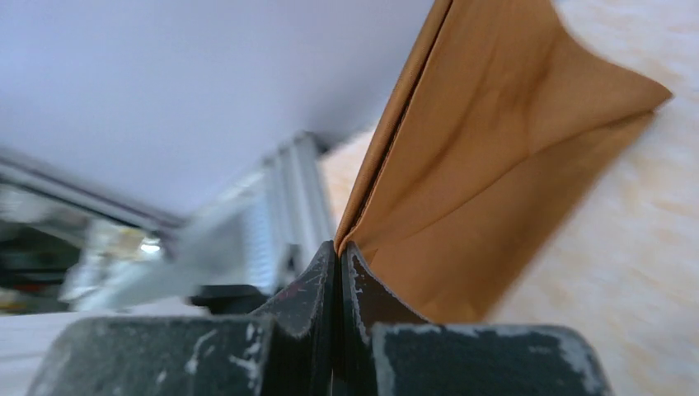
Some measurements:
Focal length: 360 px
Prompt: In terms of distance to the camera, which is greater: point x=198, y=212 or point x=591, y=279? Reply in plain English.
Response: That's point x=198, y=212.

Prompt: Estimate the distance from the camera to point x=405, y=21. Reply in plain English.
Response: 409mm or so.

Prompt: From the camera's point of view, is point x=157, y=322 more than 48mm away?
Response: no

Prompt: Calculate the distance from point x=405, y=21 to point x=220, y=346. Reply in plain English.
Response: That's roughly 443mm.

Prompt: Work out how far point x=591, y=279 is from point x=157, y=322. Reply in plain English.
Response: Straight line: 293mm.

Prompt: distance between point x=672, y=180 and point x=198, y=212? Reply in plain English.
Response: About 573mm, straight-line.

Prompt: What depth would a depth sensor at the camera report for point x=672, y=180? Reply in plain English.
Response: Depth: 247mm.

